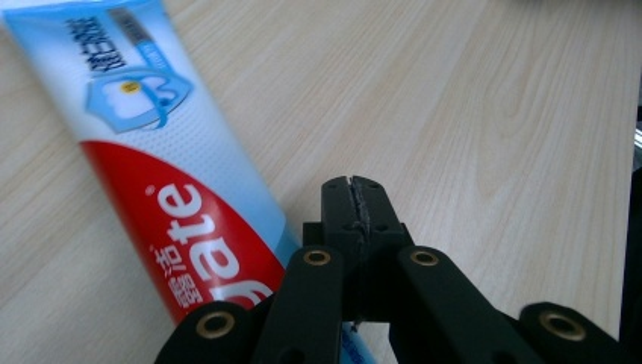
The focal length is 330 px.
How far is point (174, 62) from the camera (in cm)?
12.9
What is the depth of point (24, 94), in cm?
12.1
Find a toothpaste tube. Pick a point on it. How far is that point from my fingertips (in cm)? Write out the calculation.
Where the fingertips would meet: at (349, 204), depth ~ 11.4 cm
Toothpaste tube: at (202, 216), depth ~ 10.2 cm
Forward = object depth - fingertip depth = 10.2 - 11.4 = -1.2 cm
Right of the fingertips ~ -4.6 cm
Down from the fingertips ~ 0.3 cm
Straight-line distance = sqrt(forward**2 + right**2 + down**2) = sqrt((-1.2)**2 + (-4.6)**2 + 0.3**2) = 4.8 cm
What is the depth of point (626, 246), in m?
0.151
